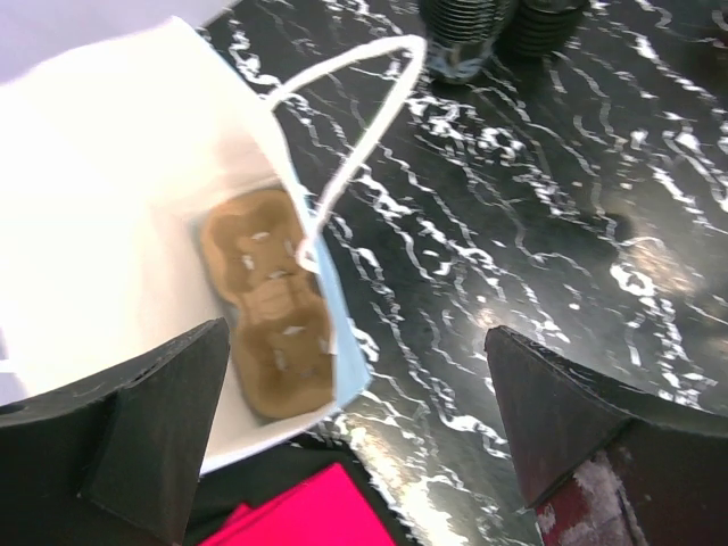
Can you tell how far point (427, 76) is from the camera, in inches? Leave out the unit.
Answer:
19.1
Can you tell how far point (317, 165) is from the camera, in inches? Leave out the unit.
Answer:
18.9
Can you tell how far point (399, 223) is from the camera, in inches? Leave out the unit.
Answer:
18.2
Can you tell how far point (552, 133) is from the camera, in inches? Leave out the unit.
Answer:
18.3
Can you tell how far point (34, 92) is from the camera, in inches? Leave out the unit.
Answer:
9.3
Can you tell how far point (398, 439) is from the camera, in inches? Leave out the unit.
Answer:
17.0
